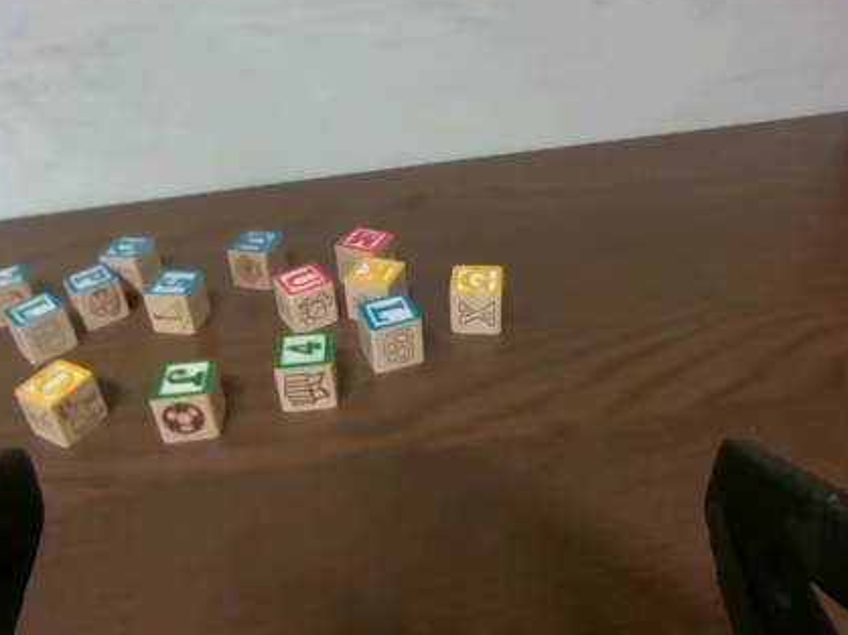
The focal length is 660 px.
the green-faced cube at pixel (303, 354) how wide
1 inch.
